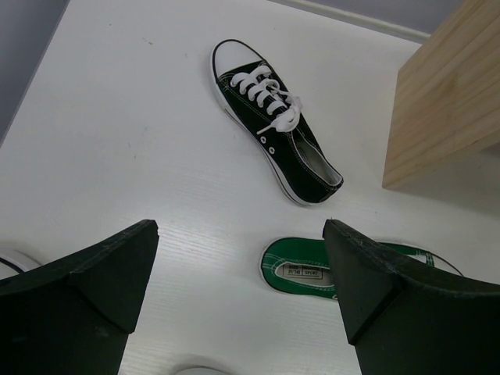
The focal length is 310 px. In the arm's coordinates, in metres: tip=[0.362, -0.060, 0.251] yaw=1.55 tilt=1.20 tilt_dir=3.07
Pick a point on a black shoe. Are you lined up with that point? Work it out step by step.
Black shoe: pixel (251, 91)
Where the gripper would land if lowered vertically: (223, 263)
Error right in the image ≈ 0.026 m
Error up in the image ≈ 0.194 m
Image right, in the arm's axes = (cos(yaw), sin(yaw)) = (cos(1.55), sin(1.55)) = (0.021, 1.000)
Image up, in the arm's axes = (-sin(yaw), cos(yaw)) = (-1.000, 0.021)
Move = error right · image right + error up · image up = 0.026 · (0.021, 1.000) + 0.194 · (-1.000, 0.021) = (-0.193, 0.030) m
Target = tip + move = (0.362, -0.060) + (-0.193, 0.030) = (0.169, -0.030) m
Length of the move = √((-0.193)² + 0.030²) = 0.195 m
Lined up (within 0.02 m)? 0.195 ≥ 0.02, so no
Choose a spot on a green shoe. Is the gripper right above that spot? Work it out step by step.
Green shoe: pixel (294, 263)
Where the gripper would land if lowered vertically: (223, 263)
Error right in the image ≈ 0.071 m
Error up in the image ≈ -0.005 m
Image right, in the arm's axes = (cos(yaw), sin(yaw)) = (cos(1.55), sin(1.55)) = (0.021, 1.000)
Image up, in the arm's axes = (-sin(yaw), cos(yaw)) = (-1.000, 0.021)
Move = error right · image right + error up · image up = 0.071 · (0.021, 1.000) + (-0.005) · (-1.000, 0.021) = (0.006, 0.071) m
Target = tip + move = (0.362, -0.060) + (0.006, 0.071) = (0.368, 0.011) m
Length of the move = √(0.006² + 0.071²) = 0.071 m
Lined up (within 0.02 m)? 0.071 ≥ 0.02, so no
